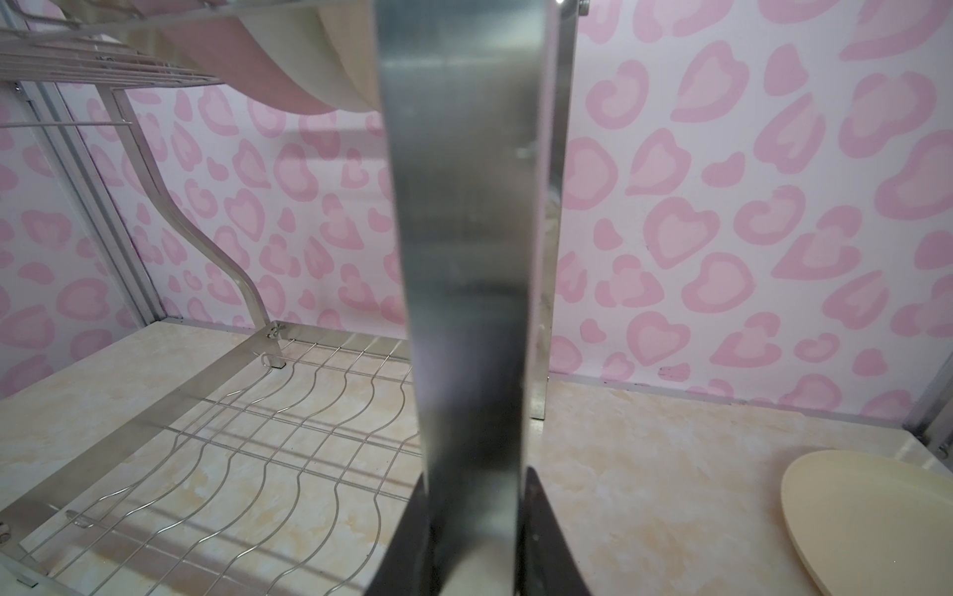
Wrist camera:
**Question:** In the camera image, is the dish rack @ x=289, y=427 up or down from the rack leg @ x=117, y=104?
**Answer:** down

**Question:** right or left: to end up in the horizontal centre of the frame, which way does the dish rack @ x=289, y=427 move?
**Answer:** right

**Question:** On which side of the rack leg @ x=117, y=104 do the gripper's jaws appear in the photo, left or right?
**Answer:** right

